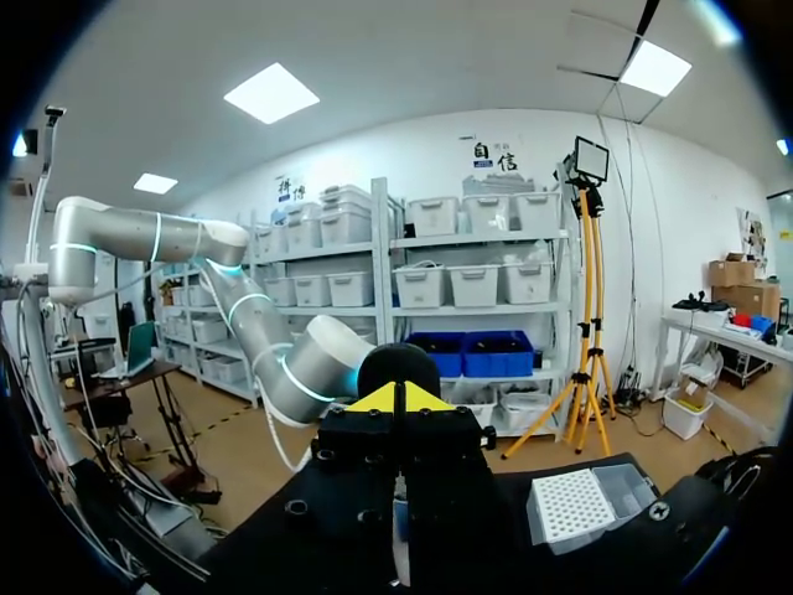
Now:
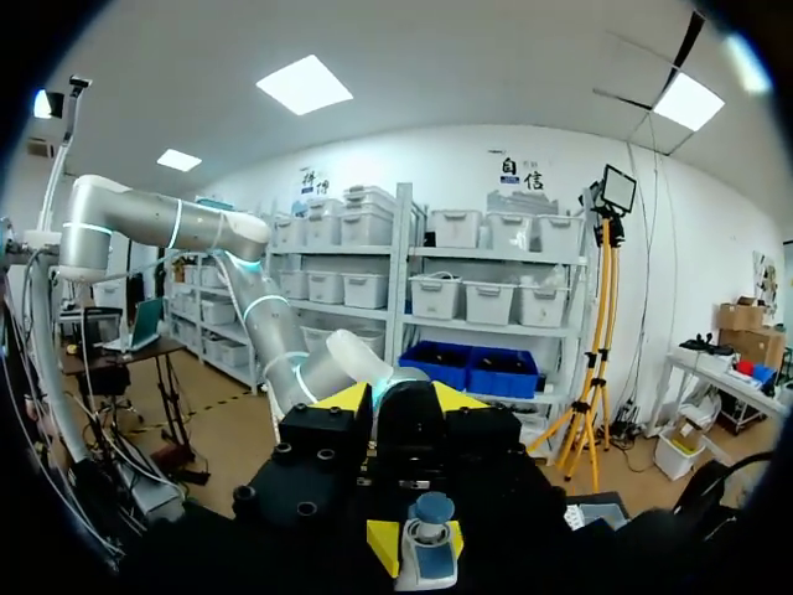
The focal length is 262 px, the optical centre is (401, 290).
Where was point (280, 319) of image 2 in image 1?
[263, 315]
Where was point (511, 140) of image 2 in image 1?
[480, 125]
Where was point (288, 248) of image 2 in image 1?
[270, 257]
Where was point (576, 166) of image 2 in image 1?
[548, 143]
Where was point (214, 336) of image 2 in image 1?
[209, 355]
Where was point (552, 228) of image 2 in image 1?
[529, 205]
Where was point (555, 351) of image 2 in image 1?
[549, 327]
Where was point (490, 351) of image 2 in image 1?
[483, 335]
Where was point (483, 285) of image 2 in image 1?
[467, 269]
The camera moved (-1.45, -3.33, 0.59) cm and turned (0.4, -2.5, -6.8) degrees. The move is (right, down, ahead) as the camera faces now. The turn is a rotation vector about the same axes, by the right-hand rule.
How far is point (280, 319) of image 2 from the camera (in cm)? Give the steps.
Match in image 1: (263, 315)
Lens distortion: too large to triangulate
Depth by eye ≈ 41.8 cm
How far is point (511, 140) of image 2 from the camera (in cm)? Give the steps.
Match in image 1: (480, 125)
Lens distortion: too large to triangulate
Depth by eye ≈ 186.1 cm
